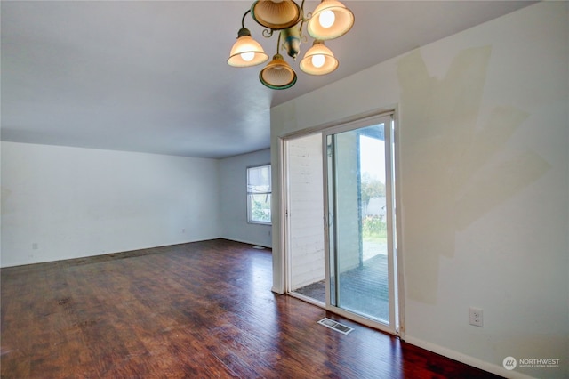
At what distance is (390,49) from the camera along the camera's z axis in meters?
2.18

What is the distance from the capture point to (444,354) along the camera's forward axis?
2023mm

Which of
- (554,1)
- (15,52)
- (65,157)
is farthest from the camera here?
(65,157)

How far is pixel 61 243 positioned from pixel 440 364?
7.19 metres

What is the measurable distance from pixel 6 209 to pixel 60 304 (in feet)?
11.3

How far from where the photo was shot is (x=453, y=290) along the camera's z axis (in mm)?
1998

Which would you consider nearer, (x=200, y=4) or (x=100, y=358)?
(x=200, y=4)

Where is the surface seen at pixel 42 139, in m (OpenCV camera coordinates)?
(-4.71, -0.98, 5.03)

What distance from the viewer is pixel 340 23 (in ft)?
3.92

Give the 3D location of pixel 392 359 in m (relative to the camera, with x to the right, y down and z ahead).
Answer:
(0.84, 1.32, 2.01)

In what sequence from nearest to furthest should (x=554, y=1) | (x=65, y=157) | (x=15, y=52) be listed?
(x=554, y=1) < (x=15, y=52) < (x=65, y=157)

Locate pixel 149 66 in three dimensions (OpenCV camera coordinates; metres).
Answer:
(-1.24, -1.13, 2.38)

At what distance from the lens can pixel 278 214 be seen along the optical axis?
11.4 feet

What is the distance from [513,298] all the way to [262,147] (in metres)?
5.48

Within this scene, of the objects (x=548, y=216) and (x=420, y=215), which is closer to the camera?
(x=548, y=216)

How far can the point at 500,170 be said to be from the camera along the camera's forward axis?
1.83 meters

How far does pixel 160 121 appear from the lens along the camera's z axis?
13.4 feet

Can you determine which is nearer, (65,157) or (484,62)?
(484,62)

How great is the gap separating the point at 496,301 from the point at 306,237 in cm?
230

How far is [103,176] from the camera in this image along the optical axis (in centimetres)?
624

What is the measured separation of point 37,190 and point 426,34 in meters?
7.29

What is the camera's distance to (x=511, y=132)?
178cm

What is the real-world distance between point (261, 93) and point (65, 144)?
16.6 ft
